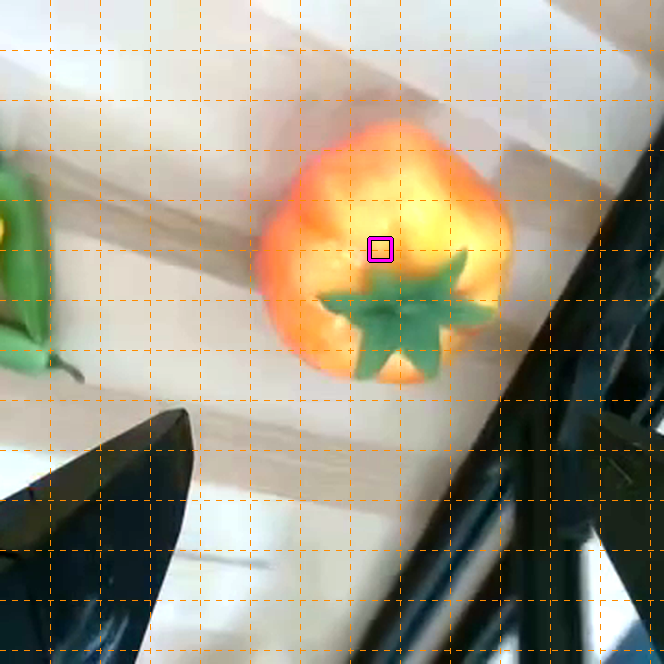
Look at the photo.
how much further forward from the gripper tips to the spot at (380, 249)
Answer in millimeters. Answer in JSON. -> {"value_mm": 69}
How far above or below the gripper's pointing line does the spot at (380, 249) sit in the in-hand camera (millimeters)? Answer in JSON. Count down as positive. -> {"down_mm": -19}
